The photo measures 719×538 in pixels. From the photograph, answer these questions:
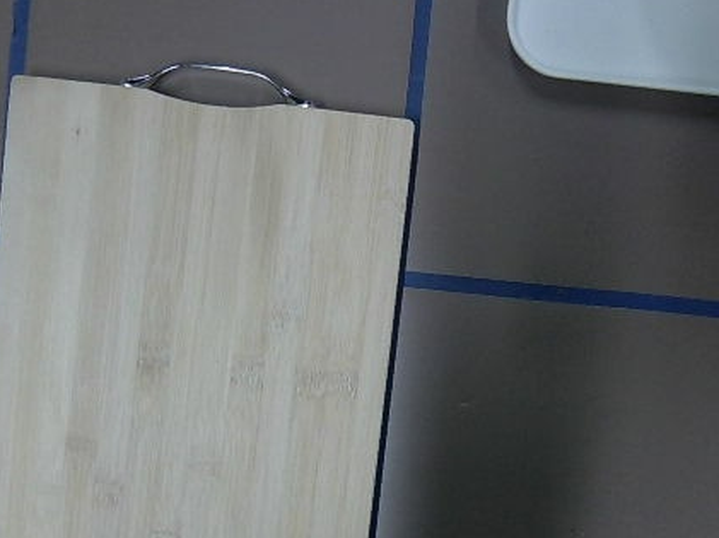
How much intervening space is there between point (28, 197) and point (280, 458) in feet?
0.702

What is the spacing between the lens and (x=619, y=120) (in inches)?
18.54

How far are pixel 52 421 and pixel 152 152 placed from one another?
0.170 metres

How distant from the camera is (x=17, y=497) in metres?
0.479

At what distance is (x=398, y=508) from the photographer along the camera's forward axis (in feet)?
1.584

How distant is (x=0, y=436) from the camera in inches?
18.89

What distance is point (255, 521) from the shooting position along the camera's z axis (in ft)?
1.553

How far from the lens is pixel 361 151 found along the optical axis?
1.532 feet

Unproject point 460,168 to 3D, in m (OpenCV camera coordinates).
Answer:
(0.061, -0.061, 0.477)

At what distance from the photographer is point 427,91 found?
1.566 ft

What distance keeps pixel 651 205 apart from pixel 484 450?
0.180 m

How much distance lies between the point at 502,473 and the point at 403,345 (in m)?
0.101

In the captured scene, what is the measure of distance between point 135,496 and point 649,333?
0.325m

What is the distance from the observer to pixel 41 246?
476mm

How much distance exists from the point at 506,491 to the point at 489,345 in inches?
3.60

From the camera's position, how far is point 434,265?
479mm

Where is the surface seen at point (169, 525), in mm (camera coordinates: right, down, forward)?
(-114, 154, 475)

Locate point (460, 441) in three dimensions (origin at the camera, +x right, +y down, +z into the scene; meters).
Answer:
(0.062, 0.106, 0.481)
